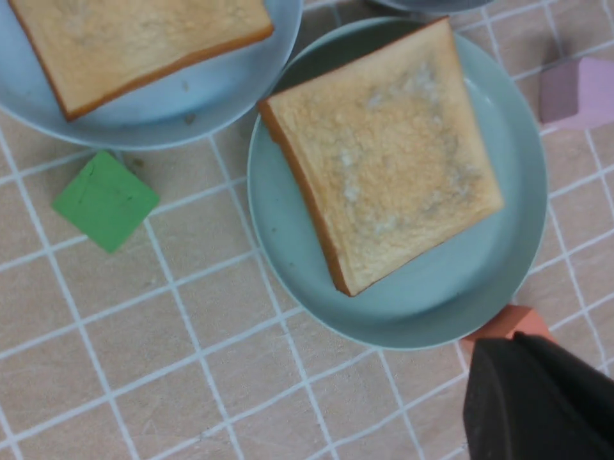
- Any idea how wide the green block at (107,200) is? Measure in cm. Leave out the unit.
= 3.6
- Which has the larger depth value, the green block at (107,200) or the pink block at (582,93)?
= pink block
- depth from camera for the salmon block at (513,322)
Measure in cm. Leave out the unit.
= 32.8
